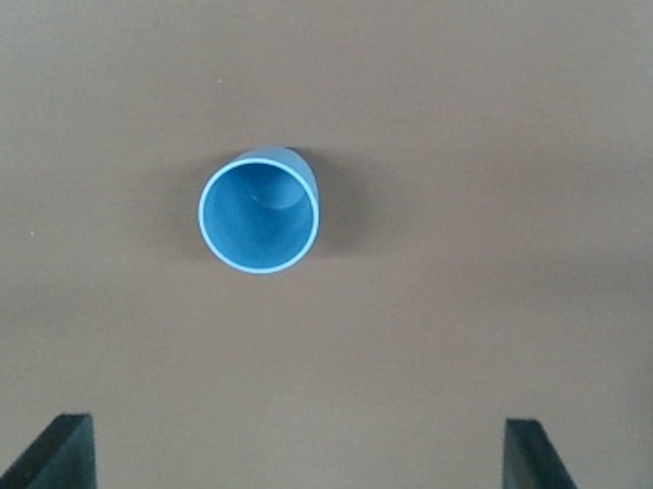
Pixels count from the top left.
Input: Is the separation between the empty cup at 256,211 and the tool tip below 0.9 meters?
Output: yes
